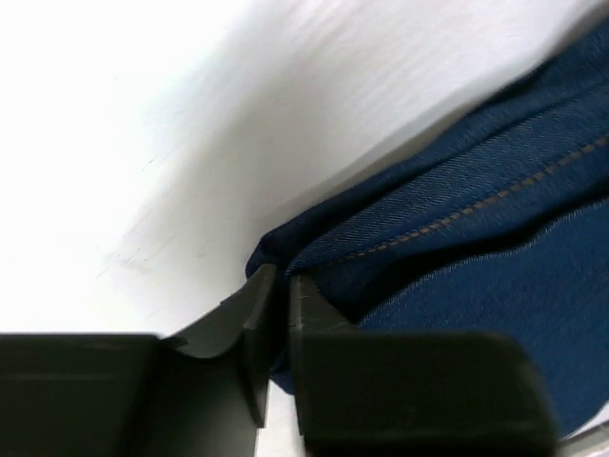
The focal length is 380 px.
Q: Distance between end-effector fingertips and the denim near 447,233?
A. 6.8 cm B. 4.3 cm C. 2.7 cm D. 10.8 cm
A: A.
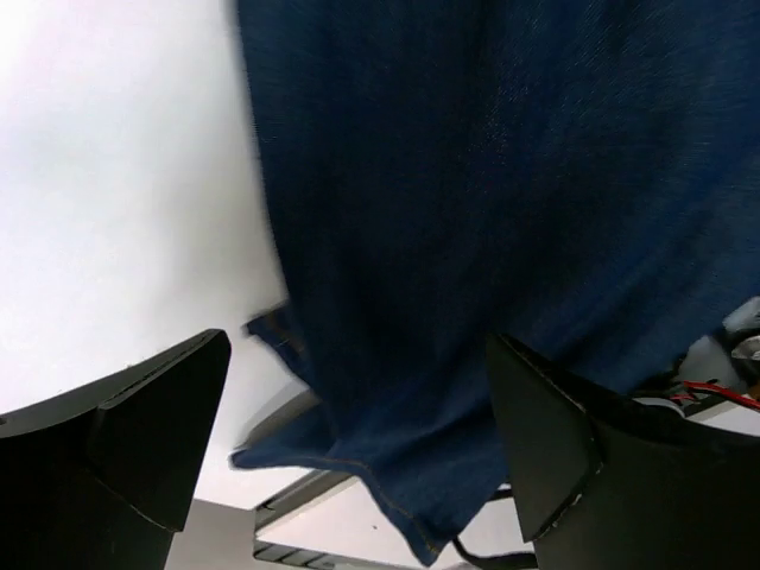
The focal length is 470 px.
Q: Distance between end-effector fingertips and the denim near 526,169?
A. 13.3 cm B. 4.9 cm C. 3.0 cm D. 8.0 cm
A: D.
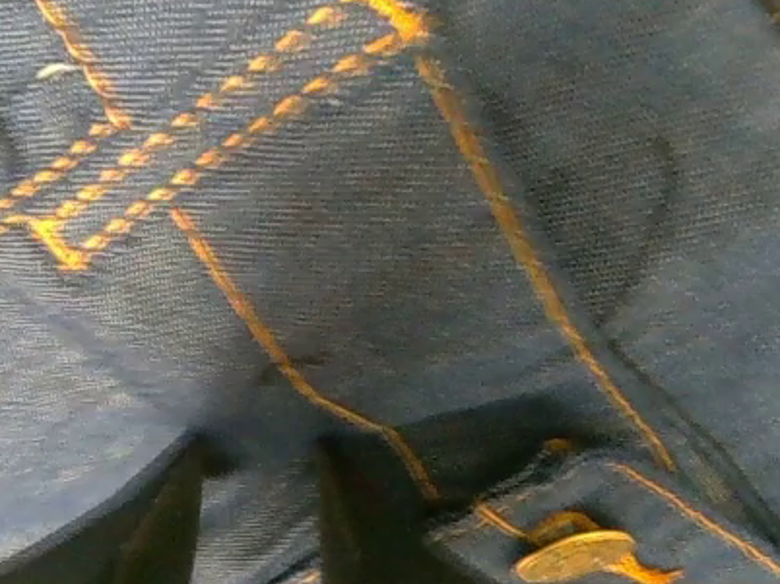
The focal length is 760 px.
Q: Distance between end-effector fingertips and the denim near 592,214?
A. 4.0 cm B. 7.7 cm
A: B.
